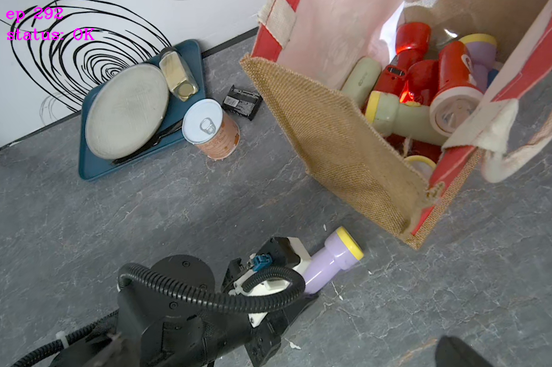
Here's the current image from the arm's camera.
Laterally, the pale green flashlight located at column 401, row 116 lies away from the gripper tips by 120 millimetres right.
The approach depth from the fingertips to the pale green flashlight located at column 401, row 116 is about 270 millimetres.
